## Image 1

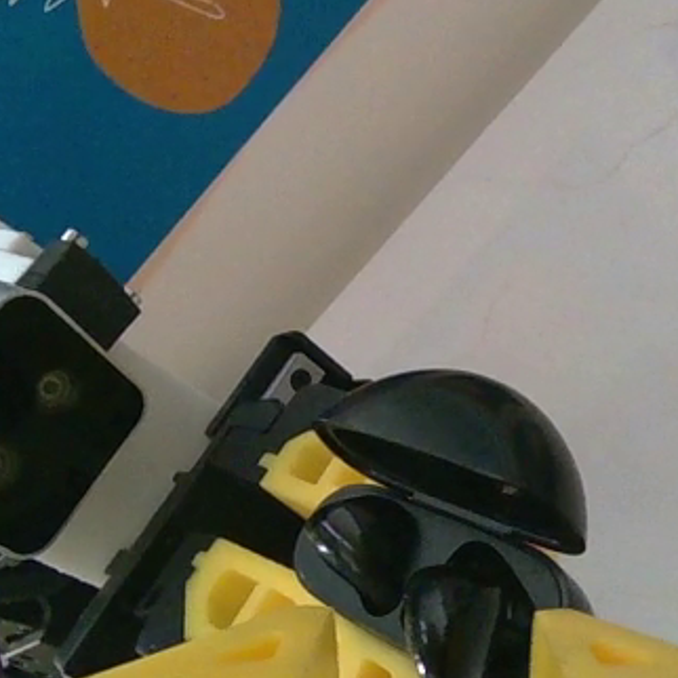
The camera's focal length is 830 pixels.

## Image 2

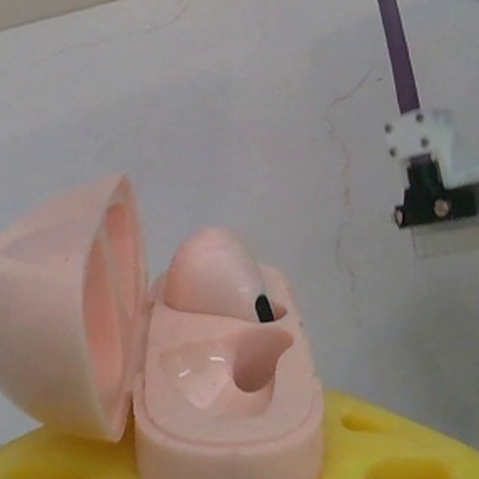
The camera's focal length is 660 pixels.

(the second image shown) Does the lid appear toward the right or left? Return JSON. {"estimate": "left"}
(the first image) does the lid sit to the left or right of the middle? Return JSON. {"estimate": "right"}
